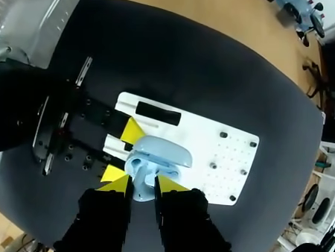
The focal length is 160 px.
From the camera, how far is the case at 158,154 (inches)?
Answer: 4.5 in
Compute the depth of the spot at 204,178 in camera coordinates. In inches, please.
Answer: 11.2 in
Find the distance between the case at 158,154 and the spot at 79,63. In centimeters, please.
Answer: 24.1 cm
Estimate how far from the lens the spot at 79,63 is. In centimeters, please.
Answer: 24.1 cm
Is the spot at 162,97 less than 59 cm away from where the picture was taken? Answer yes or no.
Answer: yes
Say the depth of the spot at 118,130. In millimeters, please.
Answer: 128 mm
